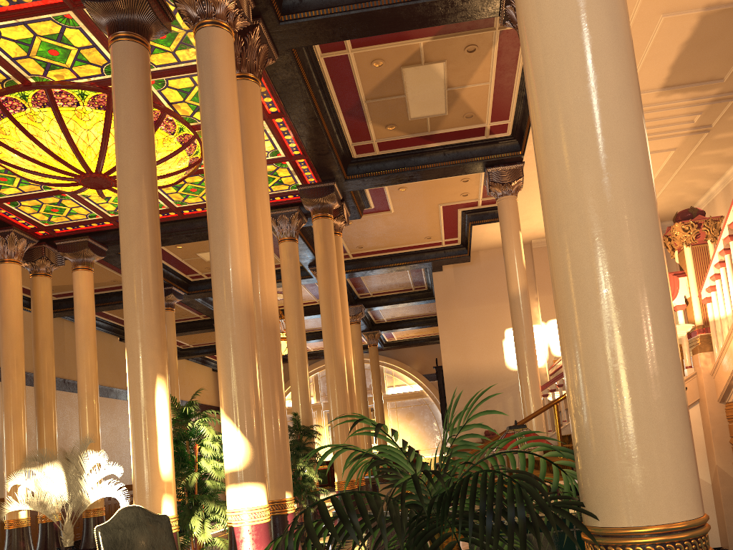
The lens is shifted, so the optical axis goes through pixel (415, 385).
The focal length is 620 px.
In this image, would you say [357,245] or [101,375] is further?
[101,375]

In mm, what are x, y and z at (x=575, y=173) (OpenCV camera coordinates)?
(473, -638, 1871)

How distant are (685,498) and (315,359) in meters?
26.2

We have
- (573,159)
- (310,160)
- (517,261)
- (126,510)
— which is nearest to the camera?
(573,159)

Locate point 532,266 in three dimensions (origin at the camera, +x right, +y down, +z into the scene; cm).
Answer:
(300, -312, 1621)

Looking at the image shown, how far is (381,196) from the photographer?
39.4ft

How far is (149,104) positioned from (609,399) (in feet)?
19.0

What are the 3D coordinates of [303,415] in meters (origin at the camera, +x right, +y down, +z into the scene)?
(-1.98, 0.51, 11.01)

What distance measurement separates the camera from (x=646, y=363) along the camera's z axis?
1.78 meters

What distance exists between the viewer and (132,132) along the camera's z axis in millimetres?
5694

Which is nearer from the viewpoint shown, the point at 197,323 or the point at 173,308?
the point at 173,308

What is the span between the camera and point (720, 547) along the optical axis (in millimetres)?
5875

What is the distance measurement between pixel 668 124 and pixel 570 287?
34.5 feet

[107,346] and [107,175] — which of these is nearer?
[107,175]

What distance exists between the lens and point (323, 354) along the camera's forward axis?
2706cm

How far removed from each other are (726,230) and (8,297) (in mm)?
11112

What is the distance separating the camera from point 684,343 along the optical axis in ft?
20.0

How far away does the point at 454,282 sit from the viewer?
16.3m

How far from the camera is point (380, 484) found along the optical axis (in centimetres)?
1365

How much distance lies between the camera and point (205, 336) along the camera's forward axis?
71.9 feet

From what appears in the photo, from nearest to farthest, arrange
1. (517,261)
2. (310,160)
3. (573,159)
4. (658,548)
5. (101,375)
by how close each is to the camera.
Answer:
(658,548)
(573,159)
(310,160)
(517,261)
(101,375)

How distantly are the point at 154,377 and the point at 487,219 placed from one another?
9312mm

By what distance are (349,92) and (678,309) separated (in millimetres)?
5369
